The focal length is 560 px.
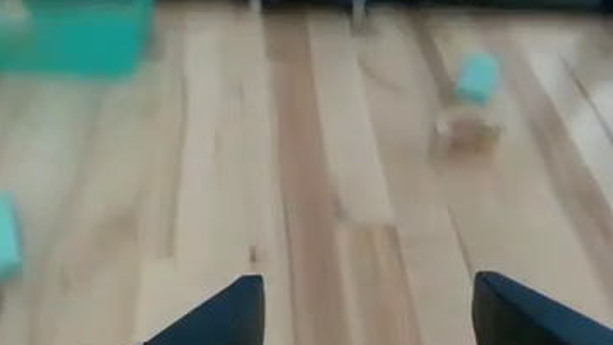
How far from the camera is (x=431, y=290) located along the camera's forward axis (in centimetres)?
36.6

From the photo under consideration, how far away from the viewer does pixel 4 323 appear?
32.4 centimetres

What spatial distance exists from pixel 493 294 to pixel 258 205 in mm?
318

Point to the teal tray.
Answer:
(19, 0)

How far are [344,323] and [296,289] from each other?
3.9cm

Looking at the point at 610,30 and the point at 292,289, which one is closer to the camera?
the point at 292,289

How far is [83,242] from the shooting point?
0.37m

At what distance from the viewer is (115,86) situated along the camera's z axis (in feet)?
1.58

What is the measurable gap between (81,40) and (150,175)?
5.44 inches

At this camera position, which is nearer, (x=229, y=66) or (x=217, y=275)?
(x=217, y=275)

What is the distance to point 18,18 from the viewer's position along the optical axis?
446 mm

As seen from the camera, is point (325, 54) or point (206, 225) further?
point (325, 54)

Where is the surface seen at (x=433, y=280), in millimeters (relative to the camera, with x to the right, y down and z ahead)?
(86, 73, 372)

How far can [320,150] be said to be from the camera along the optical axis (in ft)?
1.48

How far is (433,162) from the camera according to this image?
45.2cm

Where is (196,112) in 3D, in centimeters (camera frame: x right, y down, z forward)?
(-9.1, -4.9, 46.8)

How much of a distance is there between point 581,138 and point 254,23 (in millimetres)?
328

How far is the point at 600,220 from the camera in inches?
16.68
